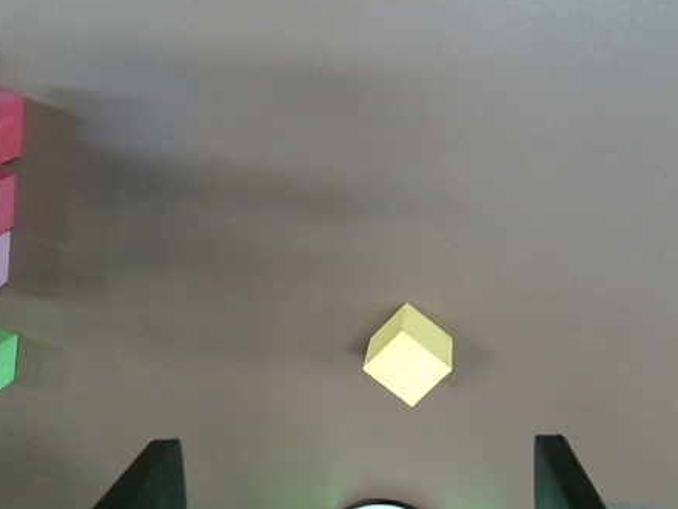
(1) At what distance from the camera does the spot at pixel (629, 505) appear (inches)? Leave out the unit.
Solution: 26.1
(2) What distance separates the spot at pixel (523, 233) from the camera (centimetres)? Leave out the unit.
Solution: 56.1
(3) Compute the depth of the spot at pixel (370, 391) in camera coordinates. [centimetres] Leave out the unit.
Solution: 66.2
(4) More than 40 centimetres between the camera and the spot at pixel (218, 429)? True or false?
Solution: True
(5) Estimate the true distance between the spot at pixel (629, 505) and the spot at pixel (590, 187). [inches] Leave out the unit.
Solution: 15.3
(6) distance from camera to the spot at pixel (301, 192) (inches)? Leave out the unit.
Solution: 23.0
